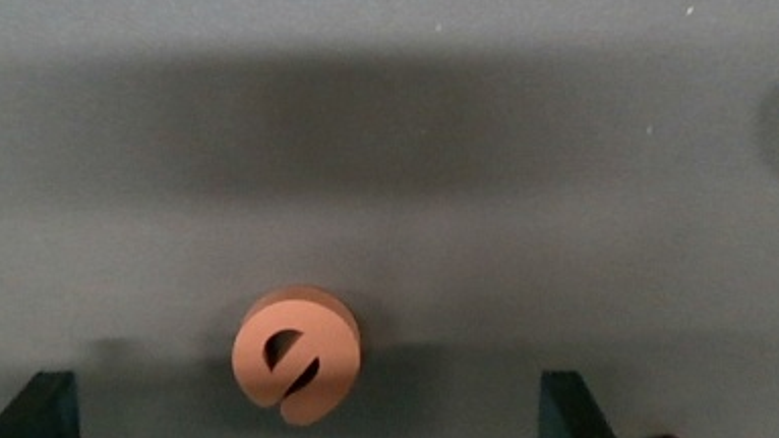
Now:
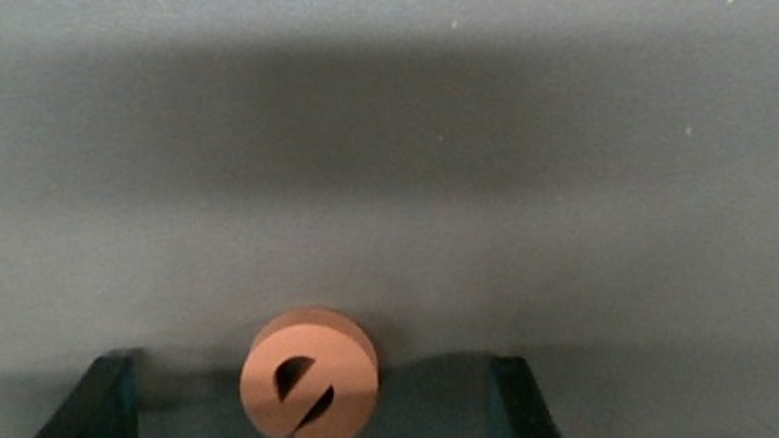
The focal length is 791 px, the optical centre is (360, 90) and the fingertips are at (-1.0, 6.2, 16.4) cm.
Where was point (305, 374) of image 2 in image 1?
[293, 346]
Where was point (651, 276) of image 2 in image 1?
[614, 263]
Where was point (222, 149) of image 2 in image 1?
[222, 138]
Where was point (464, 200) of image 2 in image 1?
[445, 191]
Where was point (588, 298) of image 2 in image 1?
[557, 283]
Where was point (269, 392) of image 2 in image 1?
[259, 361]
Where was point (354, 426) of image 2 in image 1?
[338, 396]
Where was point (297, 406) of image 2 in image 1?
[285, 375]
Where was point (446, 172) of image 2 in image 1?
[428, 164]
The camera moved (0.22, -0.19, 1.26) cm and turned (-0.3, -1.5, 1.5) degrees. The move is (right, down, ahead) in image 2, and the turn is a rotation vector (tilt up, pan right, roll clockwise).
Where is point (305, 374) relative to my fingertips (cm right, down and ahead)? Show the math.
Same point in image 1: (293, 346)
Lens distortion: small
Corrected for the turn = (293, 346) rotated by (0.3, 1.5, -1.5) degrees = (321, 342)
Shift in y = 342 - 374 = -32 px
Pixels from centre = 342 - 90 = 252 px
Depth = (focal length · move down - pixels from centre · move ahead) / shift = (791 · (-0.19) - 252 · 1.26) / (-32) = (-150.29 - 317.52) / (-32) = -467.81 / (-32) = 14.6 cm
Right of the camera = (x - centre x) · depth / focal length = (305 - 360) · 14.6 / 791 = -1.0 cm
Down from the camera = (y - centre y) · depth / focal length = (374 - 90) · 14.6 / 791 = 5.2 cm
From the fingertips = (right, down, depth) - fingertips = (-1.0, 5.2, 14.6) - (-1.0, 6.2, 16.4) = (0.0, -1.0, -1.8) cm
If I closed now, would that point be between the fingertips? maybe
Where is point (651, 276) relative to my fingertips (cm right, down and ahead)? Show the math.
Same point in image 1: (614, 263)
Lens distortion: small
Corrected for the turn = (614, 263) rotated by (0.3, 1.5, -1.5) degrees = (641, 253)
Shift in y = 253 - 276 = -23 px
Pixels from centre = 253 - 90 = 163 px
Depth = (focal length · move down - pixels from centre · move ahead) / shift = (791 · (-0.19) - 163 · 1.26) / (-23) = (-150.29 - 205.38) / (-23) = -355.67 / (-23) = 15.5 cm
Right of the camera = (x - centre x) · depth / focal length = (651 - 360) · 15.5 / 791 = 5.7 cm
Down from the camera = (y - centre y) · depth / focal length = (276 - 90) · 15.5 / 791 = 3.6 cm
From the fingertips = (right, down, depth) - fingertips = (5.7, 3.6, 15.5) - (-1.0, 6.2, 16.4) = (6.7, -2.6, -0.9) cm
If I closed now, would that point be between the fingertips? no
